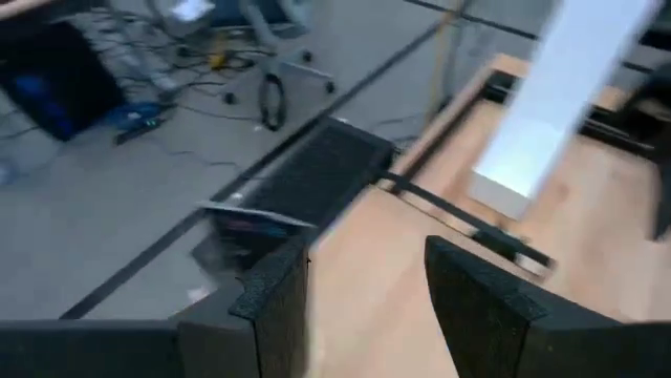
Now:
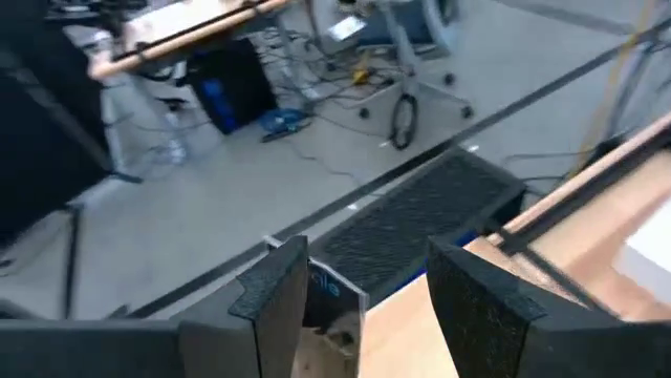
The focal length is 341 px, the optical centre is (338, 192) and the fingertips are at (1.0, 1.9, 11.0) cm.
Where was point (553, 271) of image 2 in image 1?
[435, 198]
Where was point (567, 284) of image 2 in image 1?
[447, 206]
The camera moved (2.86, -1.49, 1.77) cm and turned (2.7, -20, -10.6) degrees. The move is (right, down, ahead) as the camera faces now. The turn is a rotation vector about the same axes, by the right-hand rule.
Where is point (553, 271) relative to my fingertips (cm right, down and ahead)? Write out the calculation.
Same point in image 1: (435, 198)
Lens distortion: small, but the point shifts too little to triangulate reliably
Depth ≈ 28.0 cm
Right of the camera ≈ 17.9 cm
Down from the camera ≈ 6.6 cm
From the fingertips = (right, down, depth) − fingertips = (17.9, 6.6, 28.0) − (1.0, 1.9, 11.0) = (16.9, 4.7, 17.0) cm
Between the fingers? no
